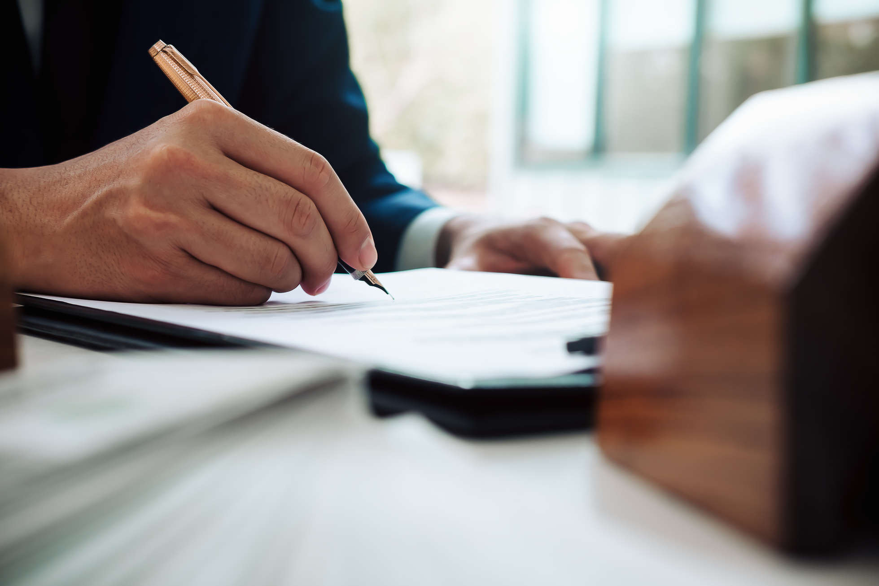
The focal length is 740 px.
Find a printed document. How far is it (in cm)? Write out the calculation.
Location: (419, 321)
Edges: (59, 299), (604, 326)
Apparent span = √((604 - 59)² + (326 - 299)²) = 546 px
Actual span ≈ 20.2 cm
Distance = focal length · actual span / apparent span = 740 · 20.2 / 546 = 27.4 cm
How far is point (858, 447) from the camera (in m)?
0.150
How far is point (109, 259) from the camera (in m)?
0.348
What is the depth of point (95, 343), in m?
0.252
